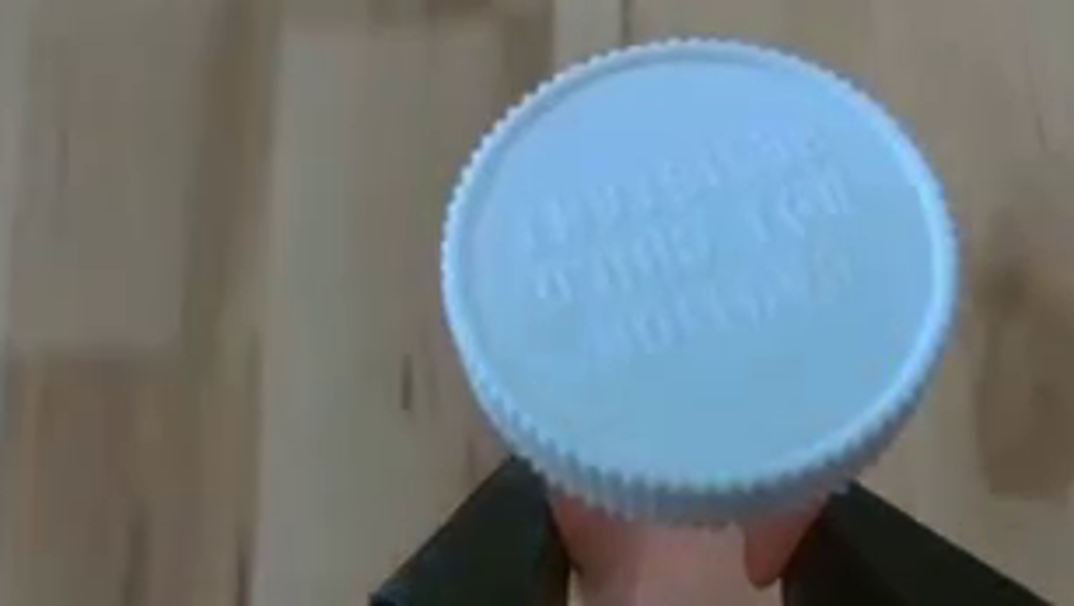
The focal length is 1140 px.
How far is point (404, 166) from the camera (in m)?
0.171
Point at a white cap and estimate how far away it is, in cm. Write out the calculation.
Pixel: (701, 274)
Endpoints: (442, 283), (956, 283)
Size in pixels = 956 - 442 = 514 px
Physical size ~ 2.7 cm
Depth = focal length * physical size / size in pixels = 1140 * 2.7 / 514 = 6.0 cm
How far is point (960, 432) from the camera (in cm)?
15.2
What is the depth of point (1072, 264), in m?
0.153
